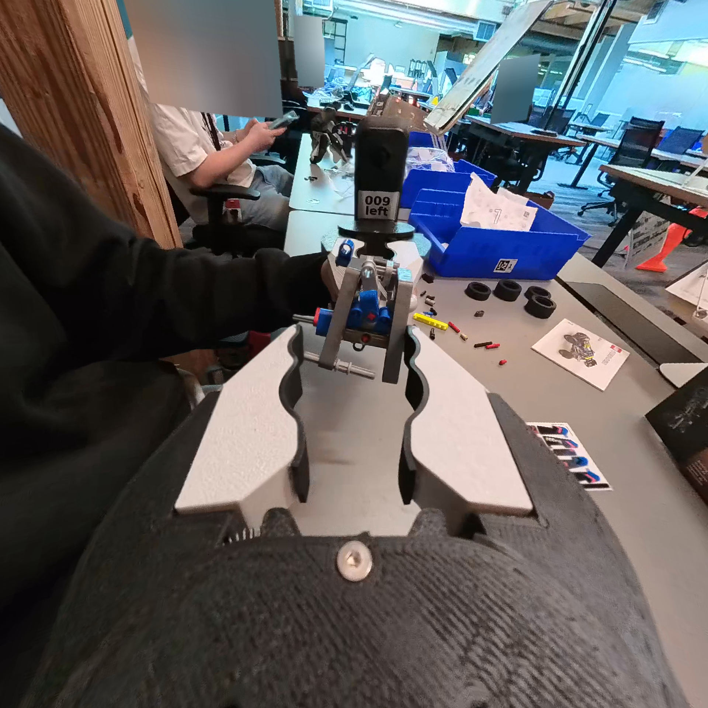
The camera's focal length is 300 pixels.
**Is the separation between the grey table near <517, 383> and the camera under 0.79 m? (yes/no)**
yes

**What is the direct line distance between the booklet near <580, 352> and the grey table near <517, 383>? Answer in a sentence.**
From the booklet near <580, 352> to the grey table near <517, 383> it is 0.154 m.

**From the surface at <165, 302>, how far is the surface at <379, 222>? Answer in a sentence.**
From the surface at <165, 302> to the surface at <379, 222> it is 0.240 m.

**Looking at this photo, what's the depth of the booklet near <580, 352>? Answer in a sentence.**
The camera sees the booklet near <580, 352> at a depth of 0.460 m.

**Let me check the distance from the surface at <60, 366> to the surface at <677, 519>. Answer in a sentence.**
The distance from the surface at <60, 366> to the surface at <677, 519> is 0.561 m.

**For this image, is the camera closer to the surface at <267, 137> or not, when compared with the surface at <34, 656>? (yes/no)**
no

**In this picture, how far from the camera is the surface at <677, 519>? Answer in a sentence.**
The camera is separated from the surface at <677, 519> by 0.285 m.

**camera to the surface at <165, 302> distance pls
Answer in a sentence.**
The distance between the lens and the surface at <165, 302> is 0.317 m.

